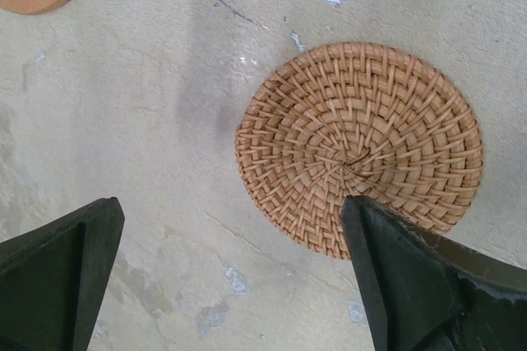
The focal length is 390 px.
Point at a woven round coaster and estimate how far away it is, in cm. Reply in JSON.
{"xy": [358, 127], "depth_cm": 15.4}
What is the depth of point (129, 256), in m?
0.240
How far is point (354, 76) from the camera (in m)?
0.147
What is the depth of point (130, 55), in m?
0.183
